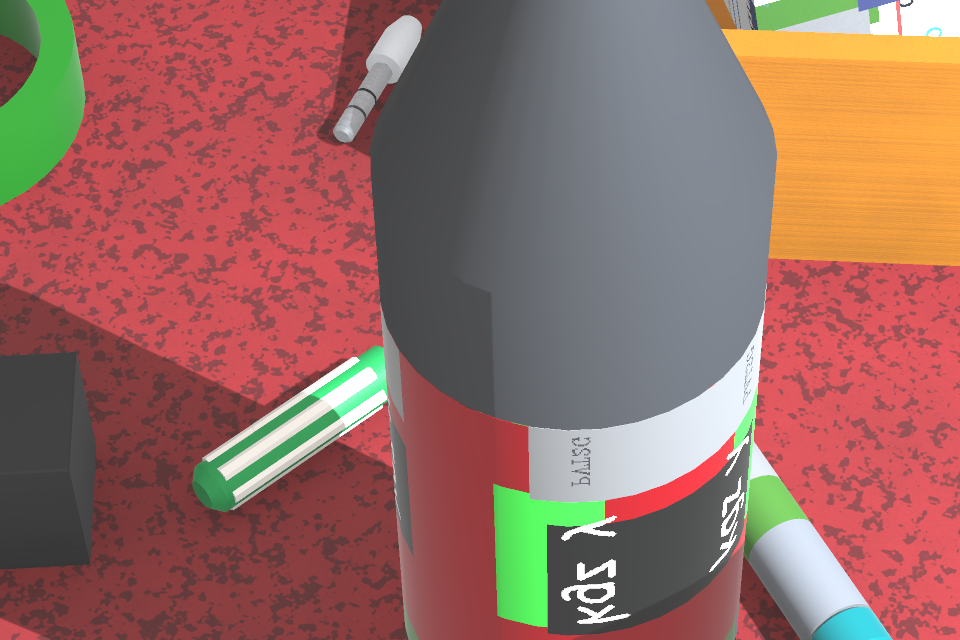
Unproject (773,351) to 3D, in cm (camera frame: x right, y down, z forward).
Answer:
(7.8, 0.8, 70.7)

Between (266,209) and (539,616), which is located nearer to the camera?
(539,616)

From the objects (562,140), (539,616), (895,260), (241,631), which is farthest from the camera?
(895,260)

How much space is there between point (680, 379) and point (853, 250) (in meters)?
0.240

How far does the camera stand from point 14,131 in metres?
0.736

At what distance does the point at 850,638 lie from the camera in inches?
24.58

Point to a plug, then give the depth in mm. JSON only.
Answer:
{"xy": [380, 73], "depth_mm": 769}

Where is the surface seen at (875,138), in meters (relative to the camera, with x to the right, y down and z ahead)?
(0.103, -0.047, 0.692)

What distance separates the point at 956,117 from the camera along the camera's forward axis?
684mm

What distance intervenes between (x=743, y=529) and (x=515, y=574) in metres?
0.058

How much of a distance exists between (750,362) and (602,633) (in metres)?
0.070

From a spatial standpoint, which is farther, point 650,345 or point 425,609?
point 425,609

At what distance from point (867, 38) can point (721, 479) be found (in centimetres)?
18.6

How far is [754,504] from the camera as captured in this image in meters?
0.651

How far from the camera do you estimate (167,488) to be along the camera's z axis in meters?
0.681

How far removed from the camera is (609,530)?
52.2 centimetres

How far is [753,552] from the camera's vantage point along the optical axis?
64.8cm

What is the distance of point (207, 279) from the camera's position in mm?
729
